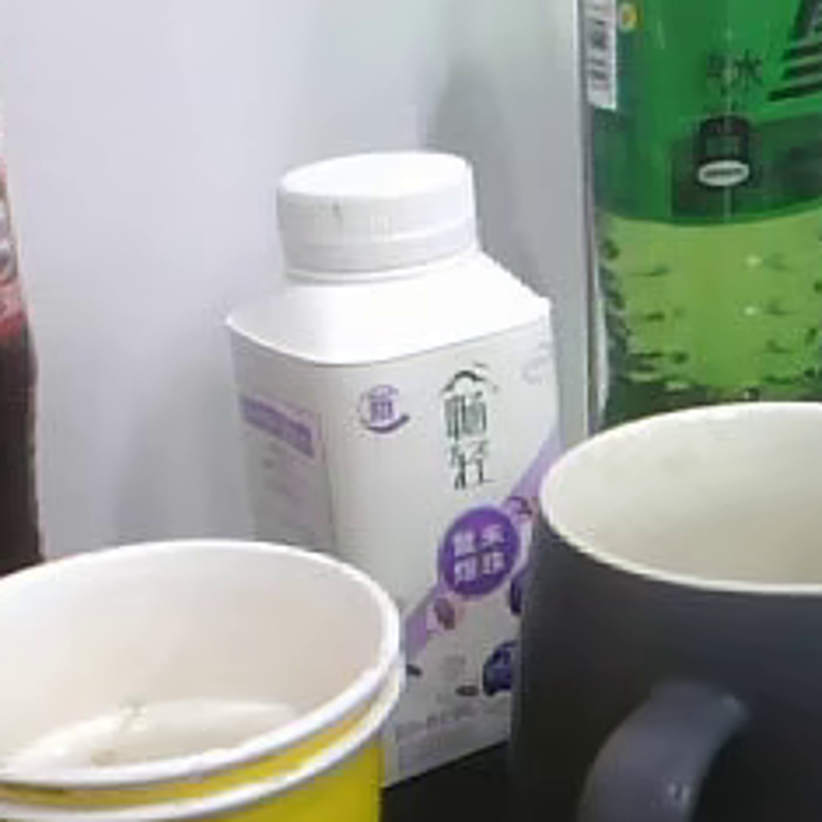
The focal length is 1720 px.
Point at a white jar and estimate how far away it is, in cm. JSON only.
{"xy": [397, 369], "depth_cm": 32.8}
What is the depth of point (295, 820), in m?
0.23
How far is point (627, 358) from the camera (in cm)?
42.6
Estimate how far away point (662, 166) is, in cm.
39.3
